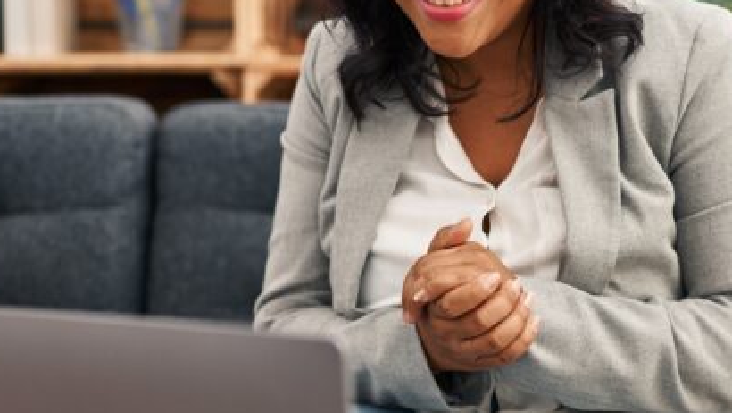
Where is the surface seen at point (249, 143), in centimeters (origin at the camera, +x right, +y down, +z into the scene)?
(-15, -8, 195)

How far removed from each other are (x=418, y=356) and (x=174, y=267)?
746 mm

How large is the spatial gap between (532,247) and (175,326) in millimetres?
703

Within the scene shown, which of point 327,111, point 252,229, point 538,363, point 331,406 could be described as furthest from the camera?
point 252,229

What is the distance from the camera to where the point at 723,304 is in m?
1.26

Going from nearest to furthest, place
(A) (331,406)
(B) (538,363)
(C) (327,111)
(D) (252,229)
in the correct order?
(A) (331,406), (B) (538,363), (C) (327,111), (D) (252,229)

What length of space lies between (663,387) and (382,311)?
26 centimetres

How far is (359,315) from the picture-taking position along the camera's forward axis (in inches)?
55.2

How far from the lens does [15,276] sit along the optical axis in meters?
1.98

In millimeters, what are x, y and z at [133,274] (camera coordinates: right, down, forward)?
(-292, 86, 1971)

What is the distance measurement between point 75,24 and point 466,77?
180cm

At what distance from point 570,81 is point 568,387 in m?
0.29

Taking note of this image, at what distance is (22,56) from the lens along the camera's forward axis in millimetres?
2863

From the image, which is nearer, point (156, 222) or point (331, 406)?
point (331, 406)

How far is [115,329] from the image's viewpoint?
691 millimetres

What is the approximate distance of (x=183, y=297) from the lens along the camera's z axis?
1.96 metres

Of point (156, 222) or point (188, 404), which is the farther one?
point (156, 222)

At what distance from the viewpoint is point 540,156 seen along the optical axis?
137cm

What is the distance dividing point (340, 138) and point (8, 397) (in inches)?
29.3

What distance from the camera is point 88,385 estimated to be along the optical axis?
0.70 meters

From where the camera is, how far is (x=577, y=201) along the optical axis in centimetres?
132

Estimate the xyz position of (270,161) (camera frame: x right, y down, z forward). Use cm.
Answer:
(-12, -6, 195)

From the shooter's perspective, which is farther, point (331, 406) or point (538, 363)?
point (538, 363)
